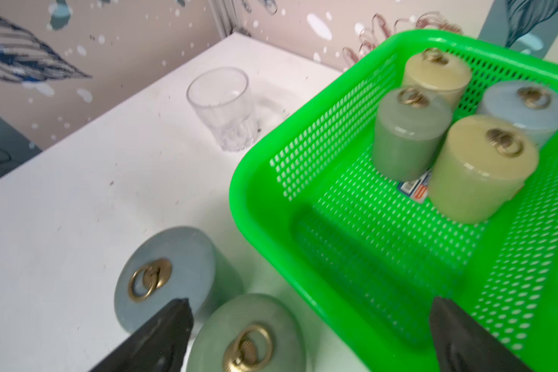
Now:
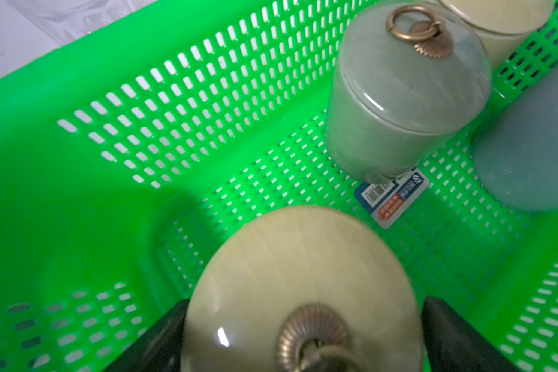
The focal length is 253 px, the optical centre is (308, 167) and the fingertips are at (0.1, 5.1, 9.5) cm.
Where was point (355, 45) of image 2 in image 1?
[386, 109]
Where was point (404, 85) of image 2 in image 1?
[413, 121]
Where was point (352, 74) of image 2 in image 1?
[388, 121]
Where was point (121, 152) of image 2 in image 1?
[282, 177]
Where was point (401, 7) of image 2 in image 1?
[401, 91]
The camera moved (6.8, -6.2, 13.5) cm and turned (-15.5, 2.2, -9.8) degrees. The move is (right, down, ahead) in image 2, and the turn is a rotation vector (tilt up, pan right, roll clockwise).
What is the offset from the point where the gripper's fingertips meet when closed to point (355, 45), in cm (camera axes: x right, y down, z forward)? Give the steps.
Same point in image 1: (386, 109)
Lens distortion: small, but non-square pixels can throw off triangulation
Depth by eye: about 12.7 cm
Right of the camera: about 2.4 cm
Down from the camera: about -5.7 cm
Offset = (right, down, depth) - fingertips = (2.4, -5.7, 12.7) - (0.1, 5.1, 9.5) = (2.3, -10.8, 3.2) cm
Between the fingers? no
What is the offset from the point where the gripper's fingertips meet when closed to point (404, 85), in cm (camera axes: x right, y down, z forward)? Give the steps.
Same point in image 1: (413, 121)
Lens distortion: small, but non-square pixels can throw off triangulation
Depth by eye: about 11.8 cm
Right of the camera: about 4.5 cm
Down from the camera: about -3.6 cm
Offset = (right, down, depth) - fingertips = (4.5, -3.6, 11.8) - (0.1, 5.1, 9.5) = (4.4, -8.7, 2.3) cm
Between the fingers? no
